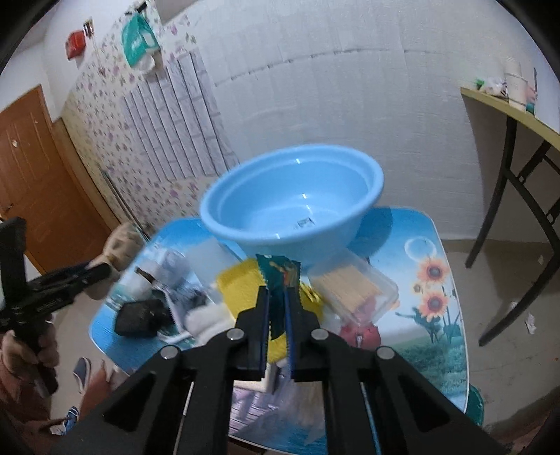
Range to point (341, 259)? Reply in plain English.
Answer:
Point (341, 259) has a depth from the camera of 0.263 m.
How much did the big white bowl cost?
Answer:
The photo can't tell us what the bowl cost.
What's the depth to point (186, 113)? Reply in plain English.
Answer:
The camera depth at point (186, 113) is 0.765 m.
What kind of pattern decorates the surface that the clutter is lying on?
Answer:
The surface is light blue with a pattern of flowers.
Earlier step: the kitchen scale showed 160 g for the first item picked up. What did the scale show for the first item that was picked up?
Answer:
160 g
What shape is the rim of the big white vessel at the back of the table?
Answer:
Its rim is round, looking like an oval from this angle.
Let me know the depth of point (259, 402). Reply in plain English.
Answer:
The distance between the lens and point (259, 402) is 0.160 m.
